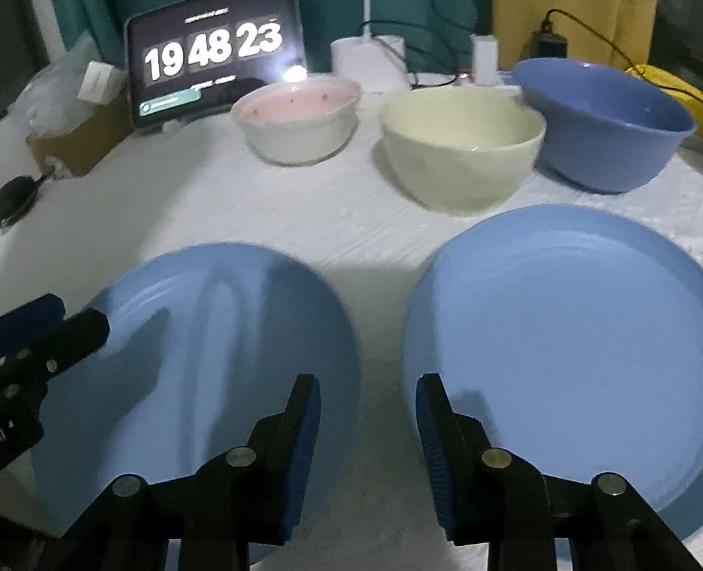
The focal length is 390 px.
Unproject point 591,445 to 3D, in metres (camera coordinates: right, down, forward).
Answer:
(0.109, 0.074, 0.141)

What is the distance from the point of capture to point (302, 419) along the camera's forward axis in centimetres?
9.4

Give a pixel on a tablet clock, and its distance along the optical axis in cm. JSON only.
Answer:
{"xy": [214, 52], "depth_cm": 42.1}

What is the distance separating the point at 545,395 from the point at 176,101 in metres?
0.52

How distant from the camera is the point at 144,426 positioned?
17.8 cm

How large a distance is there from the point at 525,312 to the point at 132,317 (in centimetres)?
24.1

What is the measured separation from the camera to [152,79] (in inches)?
16.54

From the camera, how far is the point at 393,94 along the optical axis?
1.418ft

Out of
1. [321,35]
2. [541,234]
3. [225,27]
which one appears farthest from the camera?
[321,35]

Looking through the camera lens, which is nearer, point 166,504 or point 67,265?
point 166,504

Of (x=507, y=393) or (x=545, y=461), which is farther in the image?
(x=507, y=393)

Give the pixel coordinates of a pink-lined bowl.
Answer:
[299,120]

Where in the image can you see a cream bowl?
[459,148]

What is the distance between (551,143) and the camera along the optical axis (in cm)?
25.6

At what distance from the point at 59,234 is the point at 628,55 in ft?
2.37

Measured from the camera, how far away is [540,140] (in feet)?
0.71

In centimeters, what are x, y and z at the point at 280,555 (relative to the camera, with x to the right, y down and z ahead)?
(-3.1, 11.5, 13.4)

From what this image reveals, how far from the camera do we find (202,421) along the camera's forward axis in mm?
178

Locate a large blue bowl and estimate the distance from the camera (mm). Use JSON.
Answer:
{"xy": [606, 128], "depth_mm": 203}

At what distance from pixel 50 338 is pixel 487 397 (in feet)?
0.63

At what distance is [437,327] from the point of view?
184 mm
